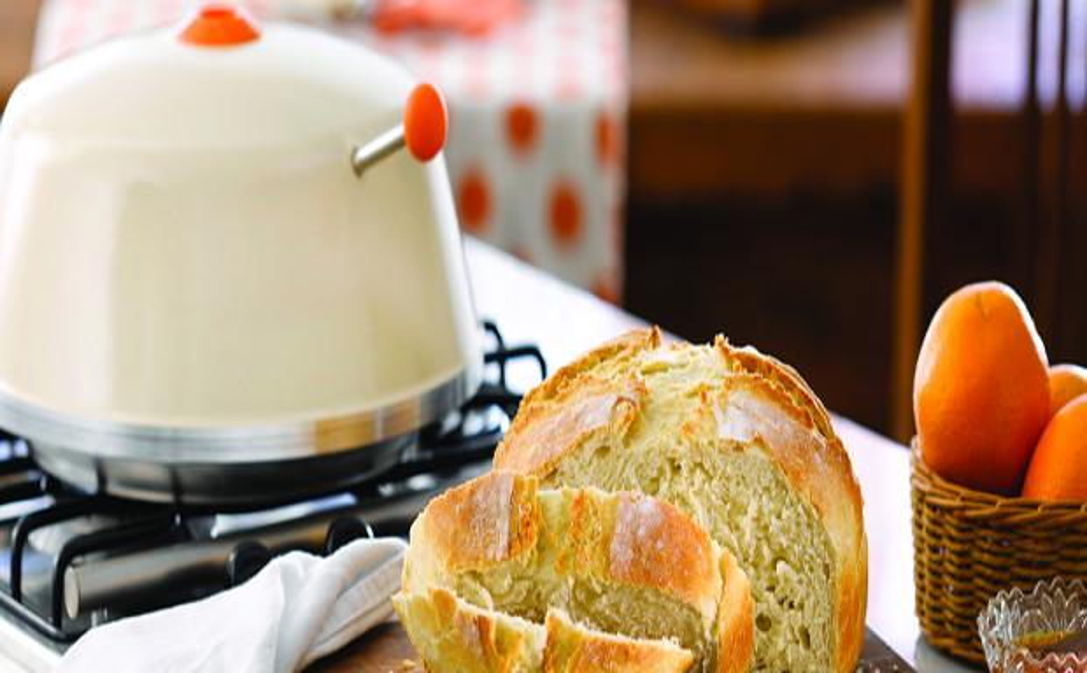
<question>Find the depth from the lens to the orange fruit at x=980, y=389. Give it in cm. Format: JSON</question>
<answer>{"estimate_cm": 85.7}</answer>
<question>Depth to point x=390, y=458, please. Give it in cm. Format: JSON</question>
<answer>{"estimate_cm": 99.1}</answer>
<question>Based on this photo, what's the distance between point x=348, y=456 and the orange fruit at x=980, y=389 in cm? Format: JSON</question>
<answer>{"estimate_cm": 26.9}</answer>
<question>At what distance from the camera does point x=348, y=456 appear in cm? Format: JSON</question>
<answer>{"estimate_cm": 96.2}</answer>
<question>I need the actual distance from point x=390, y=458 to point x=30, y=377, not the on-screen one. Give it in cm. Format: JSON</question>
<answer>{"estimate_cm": 15.8}</answer>
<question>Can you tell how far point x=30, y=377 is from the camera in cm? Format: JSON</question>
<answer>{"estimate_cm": 93.6}</answer>
